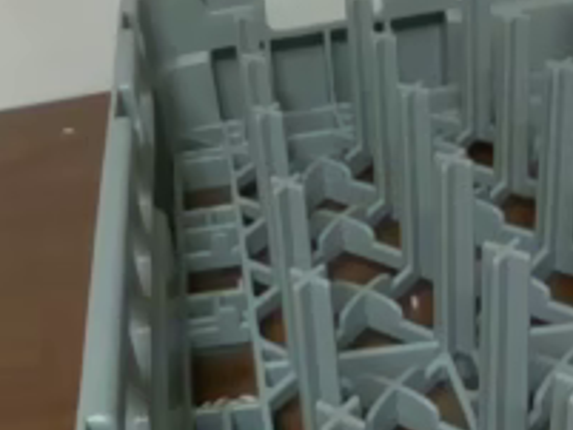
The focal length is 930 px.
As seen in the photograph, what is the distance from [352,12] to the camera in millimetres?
476

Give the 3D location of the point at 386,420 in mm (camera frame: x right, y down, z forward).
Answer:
(31, 67, 314)

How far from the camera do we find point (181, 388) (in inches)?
12.38

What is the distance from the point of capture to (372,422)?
31.1 cm

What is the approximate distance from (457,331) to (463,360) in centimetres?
1.1

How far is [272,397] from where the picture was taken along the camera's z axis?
32.9cm

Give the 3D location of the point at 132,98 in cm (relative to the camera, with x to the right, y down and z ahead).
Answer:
(-5.9, -4.5, 34.9)

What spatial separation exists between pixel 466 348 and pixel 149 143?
138mm

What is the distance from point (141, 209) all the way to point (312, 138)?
209 millimetres

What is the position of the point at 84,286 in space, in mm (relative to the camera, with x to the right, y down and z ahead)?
(-92, 32, 413)

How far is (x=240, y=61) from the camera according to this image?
48.9 centimetres

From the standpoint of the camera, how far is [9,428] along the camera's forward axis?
34.0cm

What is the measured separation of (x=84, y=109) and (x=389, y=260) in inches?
10.25

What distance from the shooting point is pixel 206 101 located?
0.498 meters

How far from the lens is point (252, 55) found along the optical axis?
489mm

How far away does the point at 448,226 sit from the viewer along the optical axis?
314 millimetres

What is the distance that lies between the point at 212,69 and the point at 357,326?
0.614 ft
